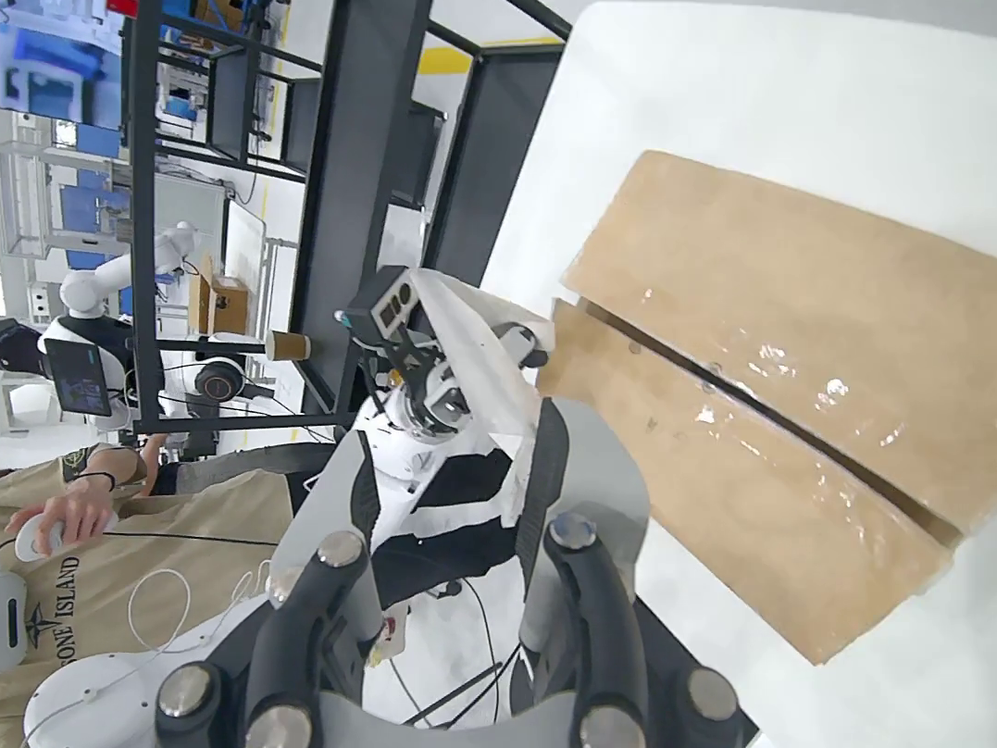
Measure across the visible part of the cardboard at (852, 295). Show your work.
True span ~ 12.4 cm
Endpoints: (780, 413), (898, 223)
Apparent span = sqrt((898 - 780)**2 + (413 - 223)**2) = 224 px
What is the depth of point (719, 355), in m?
0.287
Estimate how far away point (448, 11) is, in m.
1.697
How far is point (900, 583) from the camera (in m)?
0.222
